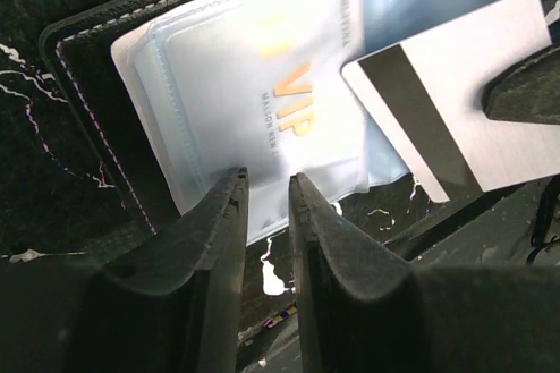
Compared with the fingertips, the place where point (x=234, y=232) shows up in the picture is lower.
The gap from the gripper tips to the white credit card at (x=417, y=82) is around 2.1 inches.
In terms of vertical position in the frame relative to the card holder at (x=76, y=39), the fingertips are further down.
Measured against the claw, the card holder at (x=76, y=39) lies left.
